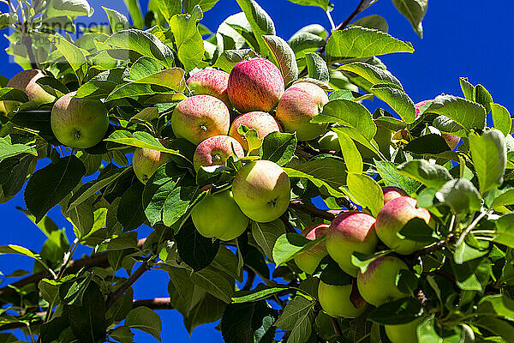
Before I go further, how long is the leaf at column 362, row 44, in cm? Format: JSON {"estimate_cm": 10.8}
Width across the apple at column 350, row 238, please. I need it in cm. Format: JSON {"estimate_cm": 5.8}
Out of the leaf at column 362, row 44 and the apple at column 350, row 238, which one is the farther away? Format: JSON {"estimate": "leaf"}
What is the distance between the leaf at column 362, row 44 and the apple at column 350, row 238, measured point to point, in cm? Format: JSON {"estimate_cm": 35.8}
